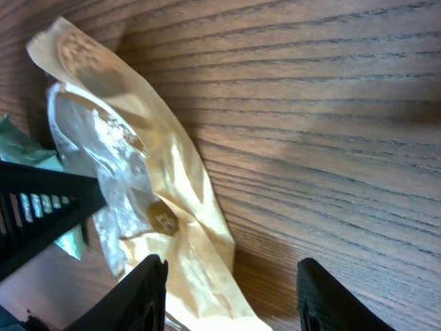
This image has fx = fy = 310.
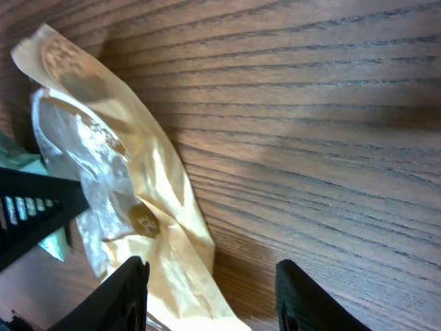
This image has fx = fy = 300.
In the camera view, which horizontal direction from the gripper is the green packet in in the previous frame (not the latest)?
Left

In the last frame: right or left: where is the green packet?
Left

